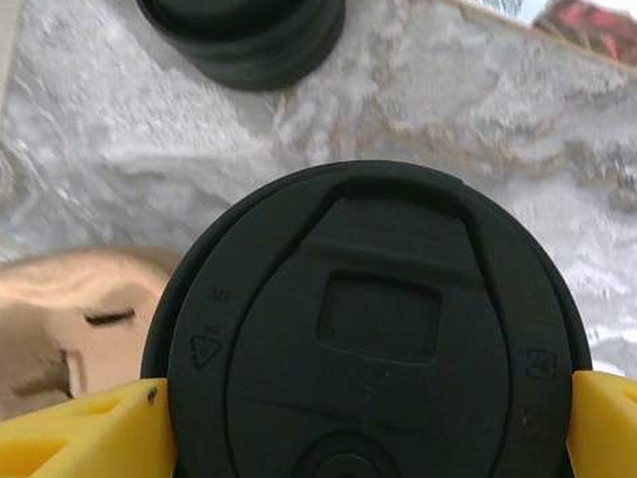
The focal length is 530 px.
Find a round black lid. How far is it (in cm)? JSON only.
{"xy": [364, 337], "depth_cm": 9.0}
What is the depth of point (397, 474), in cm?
8.5
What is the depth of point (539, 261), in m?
0.096
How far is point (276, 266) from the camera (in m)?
0.094
